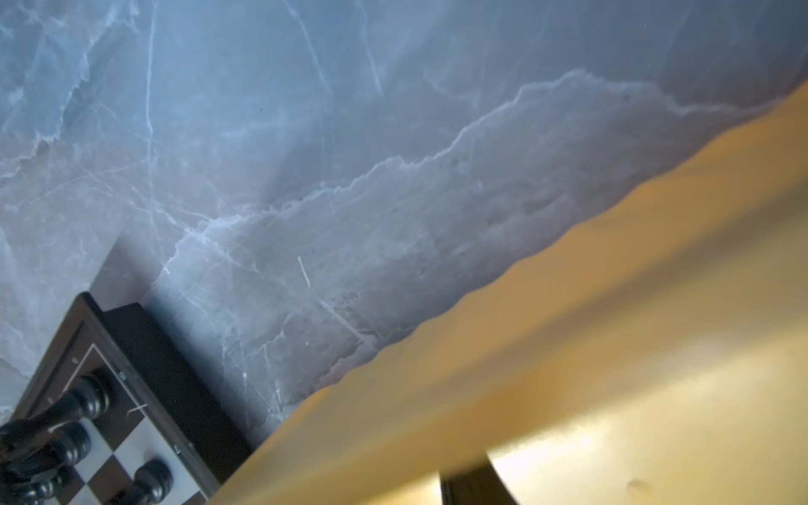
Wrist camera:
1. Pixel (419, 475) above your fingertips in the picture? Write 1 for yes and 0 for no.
0
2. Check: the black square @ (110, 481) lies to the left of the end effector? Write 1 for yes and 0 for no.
1
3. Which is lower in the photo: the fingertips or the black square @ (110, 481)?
the black square @ (110, 481)
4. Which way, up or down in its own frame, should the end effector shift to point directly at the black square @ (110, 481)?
down
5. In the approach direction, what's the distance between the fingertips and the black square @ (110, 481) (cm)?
roughly 1.1 cm
